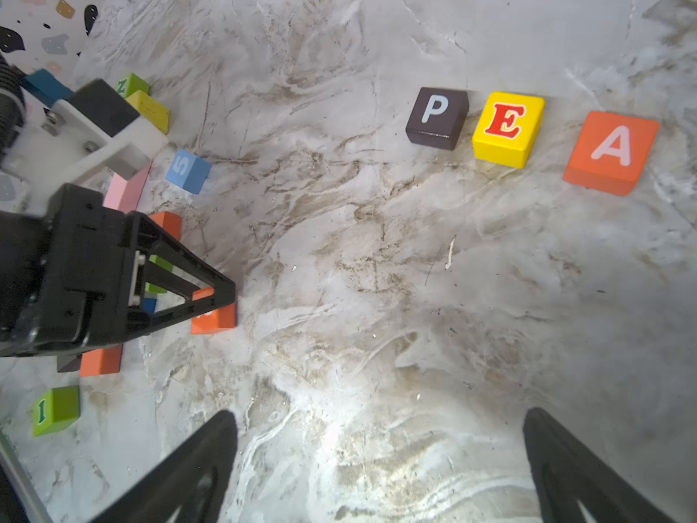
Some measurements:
### An instruction says 'move ___ from the yellow block located at (512, 114) to reach the long green block located at (58, 405)' in the camera's view. Which word would make it wrong, left or right?
Right

### If the long green block located at (58, 405) is nudged a bit to the left in the camera view, does the horizontal gap between it and the yellow block located at (512, 114) shrink?
No

### Would an on-camera flash light the long green block located at (58, 405) more strongly than the yellow block located at (512, 114)?
No

